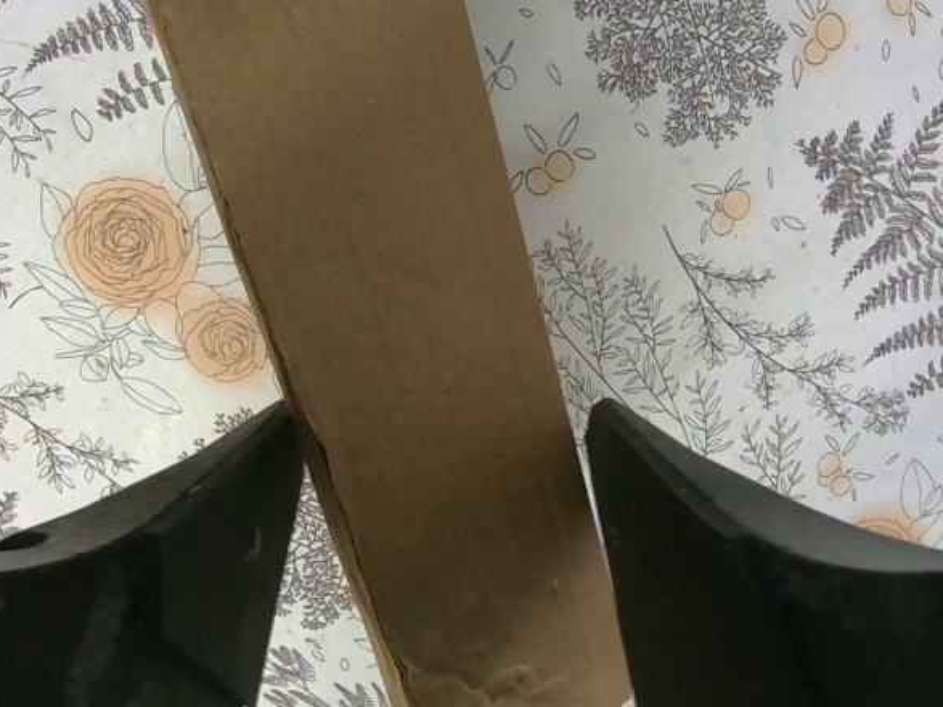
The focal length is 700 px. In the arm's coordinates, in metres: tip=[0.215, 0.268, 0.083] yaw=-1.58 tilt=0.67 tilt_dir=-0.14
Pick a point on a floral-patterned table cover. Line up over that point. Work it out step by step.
Floral-patterned table cover: at (799, 111)
Going straight down, the gripper lands at: (444, 414)
Offset right in the image ≈ 0.122 m
Offset up in the image ≈ 0.070 m
Image right, in the arm's axes = (cos(yaw), sin(yaw)) = (cos(-1.58), sin(-1.58)) = (-0.009, -1.000)
Image up, in the arm's axes = (-sin(yaw), cos(yaw)) = (1.000, -0.009)
Move = offset right × image right + offset up × image up = 0.122 × (-0.009, -1.000) + 0.070 × (1.000, -0.009) = (0.069, -0.123) m
Goal = tip + move = (0.215, 0.268) + (0.069, -0.123) = (0.284, 0.145) m
Length of the move = √(0.069² + (-0.123)²) = 0.141 m
Lined up already (within 0.02 m)? 0.141 ≥ 0.02, so no
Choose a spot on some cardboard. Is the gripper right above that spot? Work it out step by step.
Cardboard: at (312, 23)
Going straight down, the gripper lands at: (444, 414)
Offset right in the image ≈ -0.023 m
Offset up in the image ≈ 0.074 m
Image right, in the arm's axes = (cos(yaw), sin(yaw)) = (cos(-1.58), sin(-1.58)) = (-0.009, -1.000)
Image up, in the arm's axes = (-sin(yaw), cos(yaw)) = (1.000, -0.009)
Move = offset right × image right + offset up × image up = -0.023 × (-0.009, -1.000) + 0.074 × (1.000, -0.009) = (0.074, 0.022) m
Goal = tip + move = (0.215, 0.268) + (0.074, 0.022) = (0.289, 0.290) m
Length of the move = √(0.074² + 0.022²) = 0.077 m
Lined up (within 0.02 m)? 0.077 ≥ 0.02, so no
